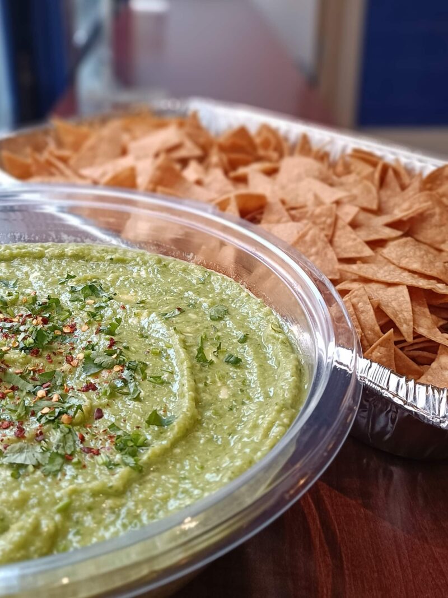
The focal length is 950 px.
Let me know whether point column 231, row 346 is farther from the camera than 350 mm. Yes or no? yes
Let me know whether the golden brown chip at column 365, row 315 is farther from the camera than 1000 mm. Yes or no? no
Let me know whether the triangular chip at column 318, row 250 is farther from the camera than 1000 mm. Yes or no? no
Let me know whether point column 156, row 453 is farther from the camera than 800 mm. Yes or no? no
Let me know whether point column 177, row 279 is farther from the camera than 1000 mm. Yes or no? no
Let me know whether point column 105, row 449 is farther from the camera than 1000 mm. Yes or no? no
